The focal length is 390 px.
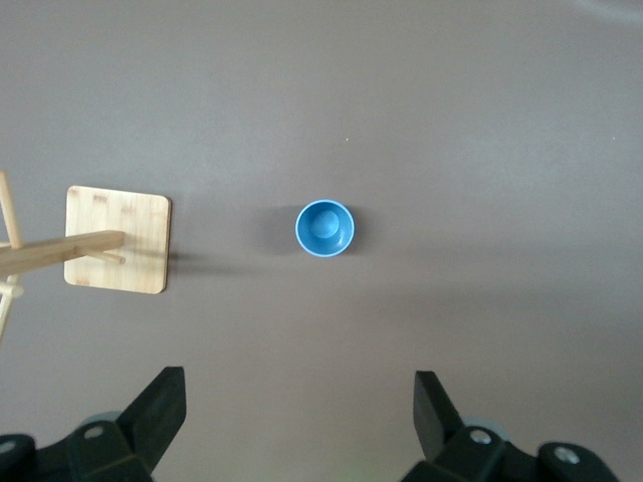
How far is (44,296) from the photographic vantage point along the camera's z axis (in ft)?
2.098

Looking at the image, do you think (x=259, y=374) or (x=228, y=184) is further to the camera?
(x=259, y=374)

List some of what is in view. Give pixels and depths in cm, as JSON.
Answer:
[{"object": "cup", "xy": [326, 228], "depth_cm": 63.1}]

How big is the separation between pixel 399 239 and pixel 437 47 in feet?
1.002

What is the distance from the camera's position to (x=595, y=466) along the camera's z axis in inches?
3.88

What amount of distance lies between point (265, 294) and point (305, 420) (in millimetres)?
234

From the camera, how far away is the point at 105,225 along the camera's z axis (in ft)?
2.022

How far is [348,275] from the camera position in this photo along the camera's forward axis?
64.6 cm

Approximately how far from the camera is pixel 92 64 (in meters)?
0.595

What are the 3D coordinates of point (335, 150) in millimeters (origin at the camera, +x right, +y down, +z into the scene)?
(17, -151, 619)

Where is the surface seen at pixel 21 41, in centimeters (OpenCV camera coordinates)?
(-46.0, -31.0, 58.9)

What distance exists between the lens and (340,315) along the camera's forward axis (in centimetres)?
65.4

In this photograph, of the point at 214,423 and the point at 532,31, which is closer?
the point at 532,31

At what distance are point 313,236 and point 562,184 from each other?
0.415 m

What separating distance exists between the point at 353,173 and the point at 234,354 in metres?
0.362

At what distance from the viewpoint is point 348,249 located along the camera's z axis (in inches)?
25.23

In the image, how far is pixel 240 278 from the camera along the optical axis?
643 mm
